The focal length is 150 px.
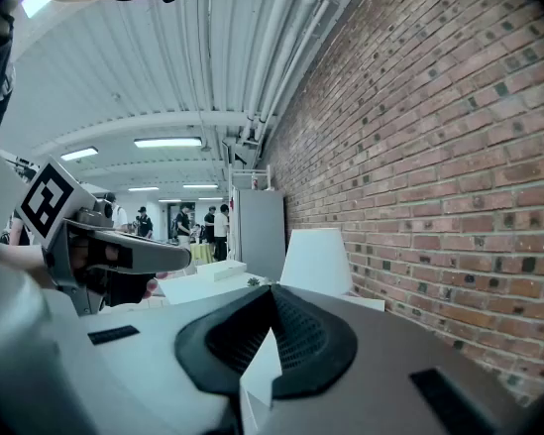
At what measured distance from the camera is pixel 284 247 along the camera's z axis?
1.710 m

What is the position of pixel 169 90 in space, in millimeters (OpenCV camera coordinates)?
(-1481, -1826, 1485)

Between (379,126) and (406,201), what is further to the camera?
(379,126)

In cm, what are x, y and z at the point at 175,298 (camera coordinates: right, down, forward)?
(-52.9, 45.6, 68.9)

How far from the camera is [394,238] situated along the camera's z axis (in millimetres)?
537

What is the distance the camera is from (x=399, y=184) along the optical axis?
0.503 metres

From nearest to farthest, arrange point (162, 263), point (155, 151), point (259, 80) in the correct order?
1. point (162, 263)
2. point (259, 80)
3. point (155, 151)

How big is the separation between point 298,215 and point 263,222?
0.410m

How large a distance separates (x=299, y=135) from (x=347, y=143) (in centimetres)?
74.0

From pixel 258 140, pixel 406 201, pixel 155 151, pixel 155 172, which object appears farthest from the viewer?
pixel 155 172

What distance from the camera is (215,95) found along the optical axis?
1.790 meters

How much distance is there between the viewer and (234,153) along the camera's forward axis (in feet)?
9.955

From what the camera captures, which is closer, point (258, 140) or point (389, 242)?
point (389, 242)

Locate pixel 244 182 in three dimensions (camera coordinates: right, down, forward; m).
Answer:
(-0.460, -0.575, 2.408)

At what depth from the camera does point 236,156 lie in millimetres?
2832

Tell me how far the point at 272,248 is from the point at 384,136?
56.52 inches

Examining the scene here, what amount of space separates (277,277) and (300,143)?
1.483 m

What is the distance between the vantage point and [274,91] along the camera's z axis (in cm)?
134.4

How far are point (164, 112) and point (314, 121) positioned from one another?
8.330ft

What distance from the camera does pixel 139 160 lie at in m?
3.263

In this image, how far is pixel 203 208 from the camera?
4061mm

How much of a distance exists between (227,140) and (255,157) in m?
0.715

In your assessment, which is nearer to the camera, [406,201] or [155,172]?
[406,201]
